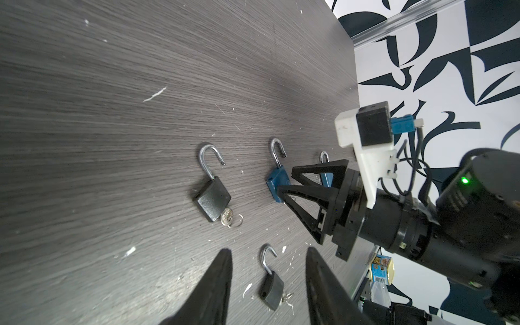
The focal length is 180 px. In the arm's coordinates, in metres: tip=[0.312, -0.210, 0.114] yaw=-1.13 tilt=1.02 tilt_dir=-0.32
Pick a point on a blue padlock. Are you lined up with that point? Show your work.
Blue padlock: pixel (279, 177)
Going straight down, the gripper lands at: (178, 233)
Error right in the image ≈ 0.128 m
Error up in the image ≈ 0.053 m
Image right, in the arm's axes = (cos(yaw), sin(yaw)) = (cos(-1.13), sin(-1.13)) = (0.427, -0.904)
Image up, in the arm's axes = (-sin(yaw), cos(yaw)) = (0.904, 0.427)
Move = error right · image right + error up · image up = 0.128 · (0.427, -0.904) + 0.053 · (0.904, 0.427) = (0.103, -0.093) m
Goal = tip + move = (0.312, -0.210) + (0.103, -0.093) = (0.415, -0.303) m
Distance to move = √(0.103² + (-0.093)²) = 0.139 m
Lined up (within 0.02 m)? 0.139 ≥ 0.02, so no
